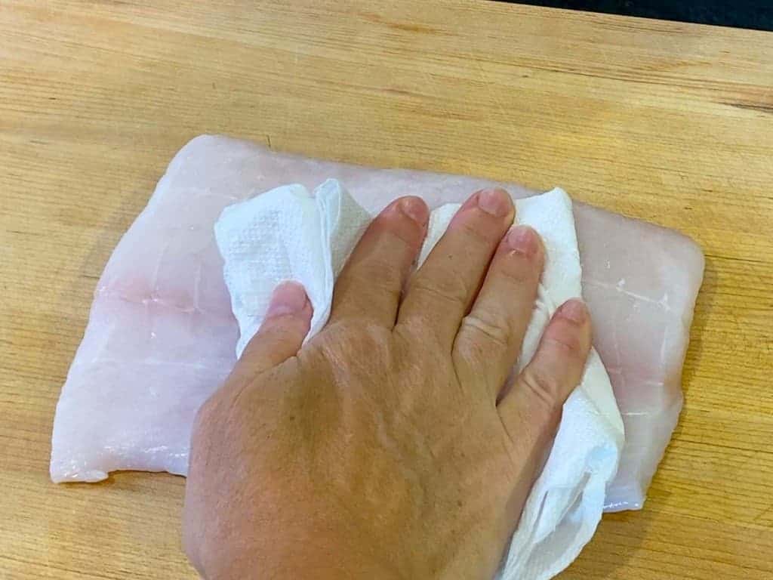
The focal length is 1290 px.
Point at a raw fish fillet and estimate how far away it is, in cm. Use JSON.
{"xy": [199, 330], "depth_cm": 41.7}
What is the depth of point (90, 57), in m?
0.49
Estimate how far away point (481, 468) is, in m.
0.37
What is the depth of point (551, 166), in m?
0.46
